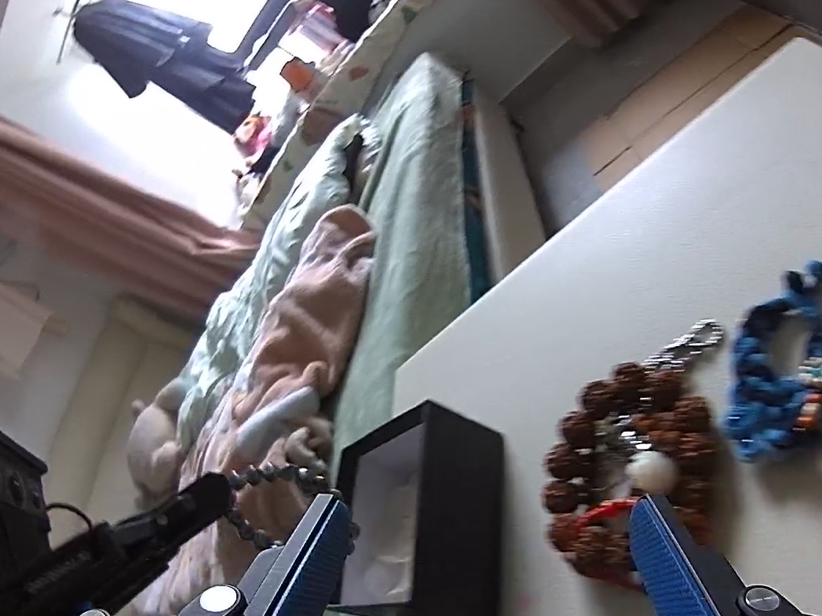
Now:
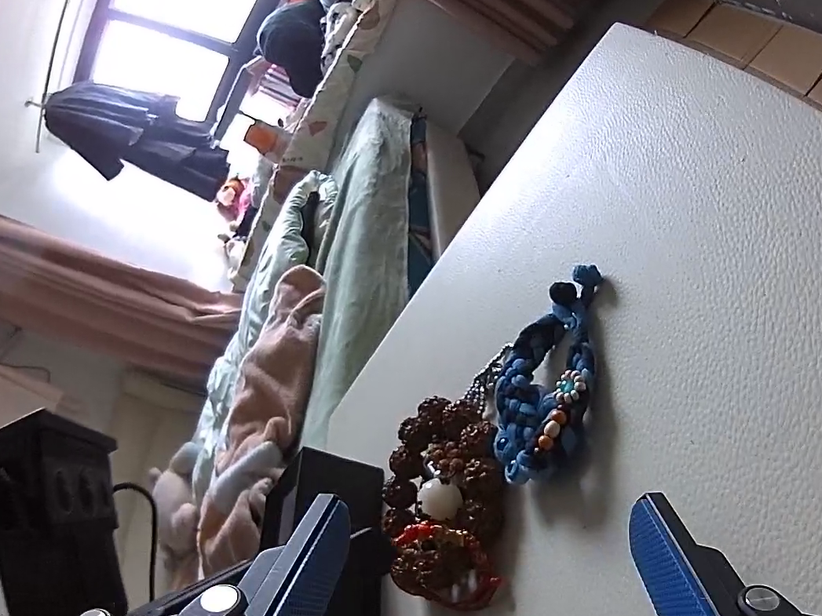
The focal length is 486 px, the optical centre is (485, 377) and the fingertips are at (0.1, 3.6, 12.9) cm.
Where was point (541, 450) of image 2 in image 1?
[803, 431]
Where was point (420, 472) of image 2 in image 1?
[598, 441]
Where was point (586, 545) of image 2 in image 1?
out of view
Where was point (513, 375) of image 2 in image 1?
[750, 353]
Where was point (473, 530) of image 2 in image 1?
[697, 508]
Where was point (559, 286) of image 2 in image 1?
[792, 274]
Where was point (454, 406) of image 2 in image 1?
[664, 375]
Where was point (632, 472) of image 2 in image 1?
out of view
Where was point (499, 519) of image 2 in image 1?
[712, 498]
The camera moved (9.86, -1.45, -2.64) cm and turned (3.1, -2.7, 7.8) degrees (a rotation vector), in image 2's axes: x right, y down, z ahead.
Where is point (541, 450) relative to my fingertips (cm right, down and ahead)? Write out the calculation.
Match in image 1: (803, 431)
Lens distortion: too large to triangulate
Depth ≈ 16.9 cm
Right of the camera = (x − centre x) × depth / focal length = (541 − 485) × 16.9 / 486 = 1.9 cm
Down from the camera = (y − centre y) × depth / focal length = (450 − 377) × 16.9 / 486 = 2.5 cm
From the fingertips = (right, down, depth) − fingertips = (1.9, 2.5, 16.9) − (0.1, 3.6, 12.9) = (1.8, -1.1, 4.0) cm
If I closed now, would that point be between the fingertips? no
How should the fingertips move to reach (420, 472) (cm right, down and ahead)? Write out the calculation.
Match in image 1: (598, 441)
Lens distortion: small
Without the rotation = (598, 441) rotated by (-3.1, 2.7, -7.8) degrees = (633, 451)
Shift in x = 633 − 420 = 213 px
Pixels from centre = 633 − 485 = 148 px
Depth = (focal length × move right − pixels from centre × move ahead) / shift = (486 × 9.86 − 148 × (-2.64)) / 213 = (4791.96 − (-390.72)) / 213 = 5182.68 / 213 = 24.3 cm
Right of the camera = (x − centre x) × depth / focal length = (420 − 485) × 24.3 / 486 = -3.2 cm
Down from the camera = (y − centre y) × depth / focal length = (472 − 377) × 24.3 / 486 = 4.8 cm
From the fingertips = (right, down, depth) − fingertips = (-3.2, 4.8, 24.3) − (0.1, 3.6, 12.9) = (-3.3, 1.2, 11.4) cm
If I closed now, would that point be between the fingertips? no
